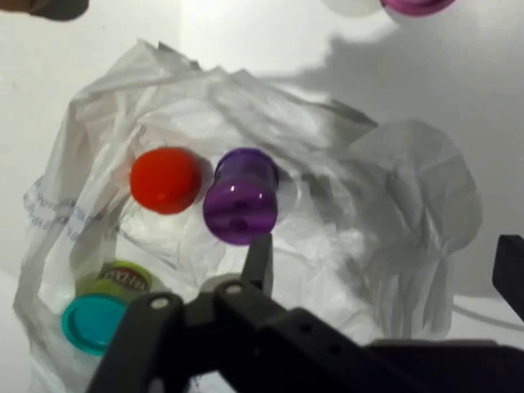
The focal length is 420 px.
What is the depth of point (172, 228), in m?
0.310
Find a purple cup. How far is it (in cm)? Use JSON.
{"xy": [241, 199], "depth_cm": 24.6}
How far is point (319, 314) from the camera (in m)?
0.337
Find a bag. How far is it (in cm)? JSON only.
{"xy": [379, 209], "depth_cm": 28.7}
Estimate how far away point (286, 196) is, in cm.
29.9
